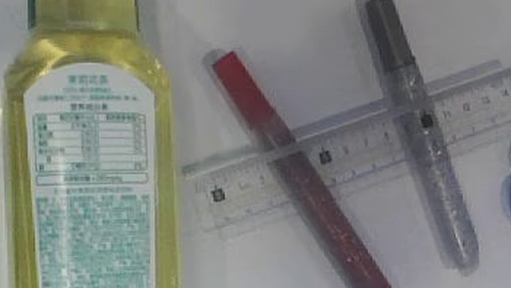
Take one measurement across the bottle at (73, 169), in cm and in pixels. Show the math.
True size ≈ 5.8 cm
Opposite edges: (6, 173), (174, 164)
Apparent size = √((174 - 6)² + (173 - 164)²) = 168 px
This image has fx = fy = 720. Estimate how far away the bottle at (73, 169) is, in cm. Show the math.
Distance from the camera = focal length × true size / apparent size = 720 × 5.8 / 168 = 24.9 cm
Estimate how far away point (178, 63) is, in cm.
31.2
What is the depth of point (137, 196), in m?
0.24
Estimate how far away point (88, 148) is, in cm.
24.2
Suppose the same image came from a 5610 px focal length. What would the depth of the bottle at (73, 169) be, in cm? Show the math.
Distance from the camera = focal length × true size / apparent size = 5610 × 5.8 / 168 = 193.7 cm
